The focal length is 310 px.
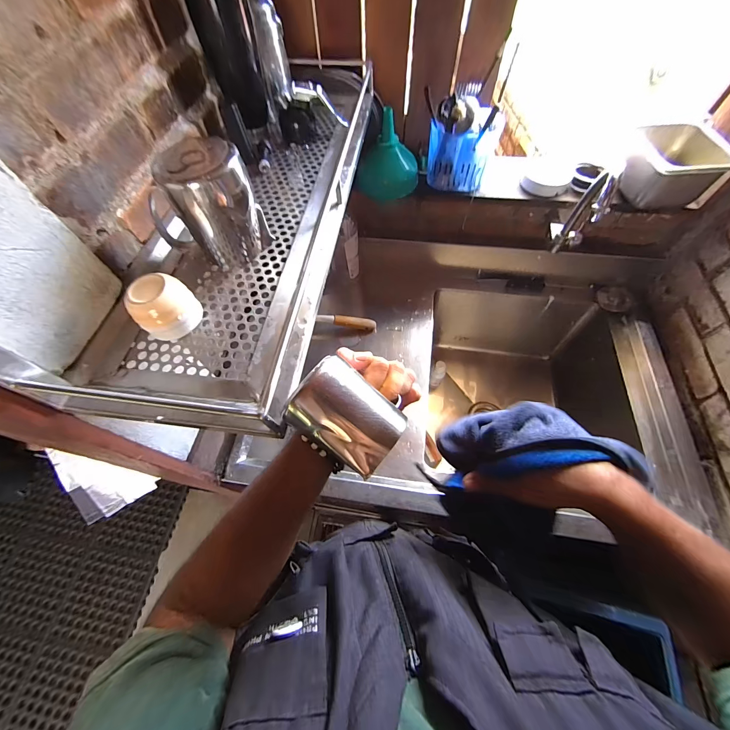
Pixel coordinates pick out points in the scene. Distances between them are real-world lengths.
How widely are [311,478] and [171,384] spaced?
179 mm

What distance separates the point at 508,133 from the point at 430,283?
47.38 inches

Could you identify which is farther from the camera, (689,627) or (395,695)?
(689,627)

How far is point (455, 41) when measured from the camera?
0.569 m

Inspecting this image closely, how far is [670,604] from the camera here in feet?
0.972

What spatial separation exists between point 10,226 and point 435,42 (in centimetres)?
70.7

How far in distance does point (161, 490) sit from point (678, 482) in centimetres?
170.6

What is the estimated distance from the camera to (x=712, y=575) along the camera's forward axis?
262 millimetres

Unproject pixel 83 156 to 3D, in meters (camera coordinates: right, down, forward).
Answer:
(-0.295, -0.219, 0.328)

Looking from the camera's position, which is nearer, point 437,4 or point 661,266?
point 437,4

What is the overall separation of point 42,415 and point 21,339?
0.075 metres

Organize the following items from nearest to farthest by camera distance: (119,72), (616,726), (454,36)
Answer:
(616,726)
(119,72)
(454,36)

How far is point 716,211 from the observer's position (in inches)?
25.39

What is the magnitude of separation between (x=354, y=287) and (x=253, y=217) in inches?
21.89

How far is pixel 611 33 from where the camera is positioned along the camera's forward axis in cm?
114.2

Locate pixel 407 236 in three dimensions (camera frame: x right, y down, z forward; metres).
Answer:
(0.114, -0.347, 0.844)

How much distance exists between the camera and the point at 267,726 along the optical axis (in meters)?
0.190

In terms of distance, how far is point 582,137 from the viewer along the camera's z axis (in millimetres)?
1293

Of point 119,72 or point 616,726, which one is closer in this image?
point 616,726

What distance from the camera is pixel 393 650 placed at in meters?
0.253

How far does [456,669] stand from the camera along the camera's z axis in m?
0.216

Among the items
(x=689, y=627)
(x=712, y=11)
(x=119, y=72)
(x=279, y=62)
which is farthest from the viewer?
(x=712, y=11)

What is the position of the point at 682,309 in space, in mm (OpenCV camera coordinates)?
(717, -126, 705)
